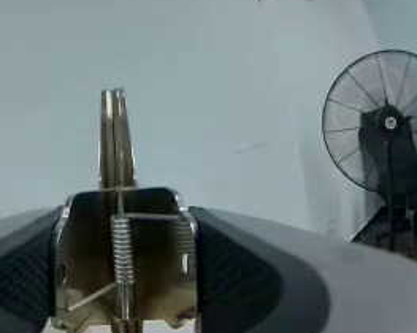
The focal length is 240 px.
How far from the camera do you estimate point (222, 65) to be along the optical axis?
1.22 meters

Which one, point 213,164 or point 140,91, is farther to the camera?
point 213,164

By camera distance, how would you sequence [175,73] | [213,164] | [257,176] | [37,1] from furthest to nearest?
[257,176] → [213,164] → [175,73] → [37,1]

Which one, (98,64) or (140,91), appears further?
(140,91)

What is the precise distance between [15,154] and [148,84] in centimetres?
62.2

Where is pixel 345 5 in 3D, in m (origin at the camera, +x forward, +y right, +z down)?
(2.033, 1.475, -1.449)

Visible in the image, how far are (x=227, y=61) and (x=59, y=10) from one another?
0.90 meters

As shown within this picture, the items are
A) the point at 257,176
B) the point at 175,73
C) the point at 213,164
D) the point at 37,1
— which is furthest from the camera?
the point at 257,176

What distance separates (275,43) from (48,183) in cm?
153.6

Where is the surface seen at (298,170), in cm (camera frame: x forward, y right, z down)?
(159.8, 57.1, 3.8)

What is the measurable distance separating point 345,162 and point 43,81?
1.67 meters

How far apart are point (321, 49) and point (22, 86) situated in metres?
2.10

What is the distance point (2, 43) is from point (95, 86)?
42.3 cm

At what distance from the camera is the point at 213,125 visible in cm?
118.9

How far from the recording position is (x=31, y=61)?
67.1 cm

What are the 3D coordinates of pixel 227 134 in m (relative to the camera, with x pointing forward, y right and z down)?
(1.244, 0.099, -0.160)

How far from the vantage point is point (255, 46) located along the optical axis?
1375 mm

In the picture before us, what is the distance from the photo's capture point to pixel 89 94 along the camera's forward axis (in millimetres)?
826

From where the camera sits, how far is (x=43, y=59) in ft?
2.30

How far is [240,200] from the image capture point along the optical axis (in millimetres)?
1308

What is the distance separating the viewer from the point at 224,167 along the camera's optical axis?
48.72 inches

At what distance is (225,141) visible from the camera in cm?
123.9

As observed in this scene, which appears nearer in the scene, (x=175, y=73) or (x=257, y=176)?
(x=175, y=73)
